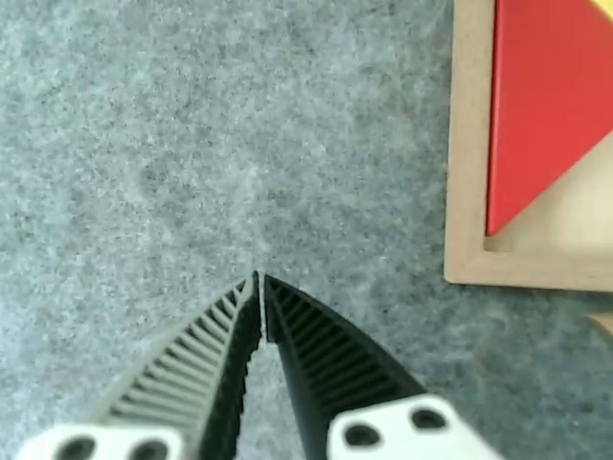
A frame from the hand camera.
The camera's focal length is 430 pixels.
The z-distance from the camera to the grey carpet seen at <145, 145> is 5.8 inches.
Seen from the camera, the spot at <329, 33> lies at a depth of 5.4 inches.
Of the two, the spot at <117, 322> and the spot at <556, 97>, the farther is the spot at <117, 322>.
The depth of the spot at <400, 96> is 5.3 inches.
